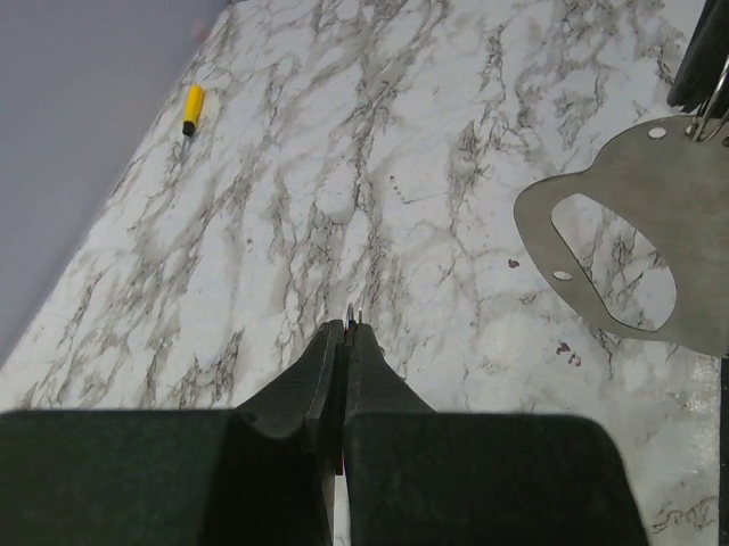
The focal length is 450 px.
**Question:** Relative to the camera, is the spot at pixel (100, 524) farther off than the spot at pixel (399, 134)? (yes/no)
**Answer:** No

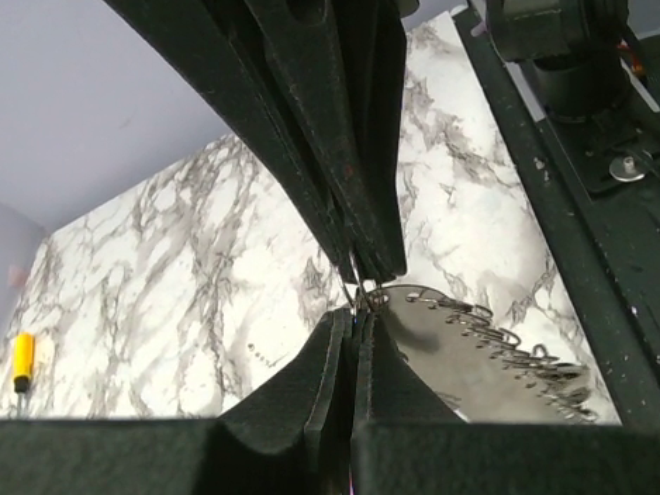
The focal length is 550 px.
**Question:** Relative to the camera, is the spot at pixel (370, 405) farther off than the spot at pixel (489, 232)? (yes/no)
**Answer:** No

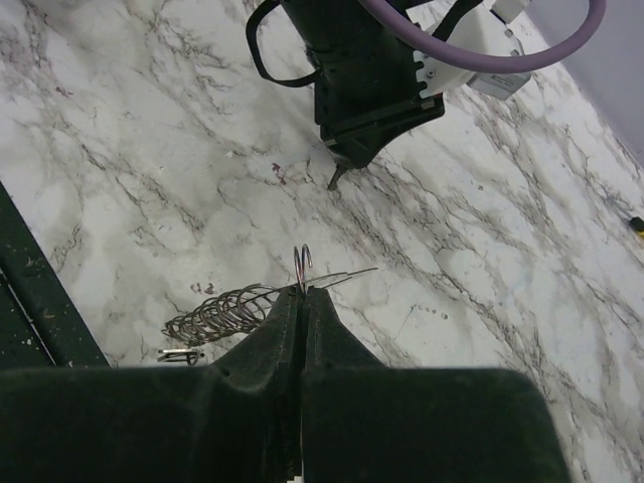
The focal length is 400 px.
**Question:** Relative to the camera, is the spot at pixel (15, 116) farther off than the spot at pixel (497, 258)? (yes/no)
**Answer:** No

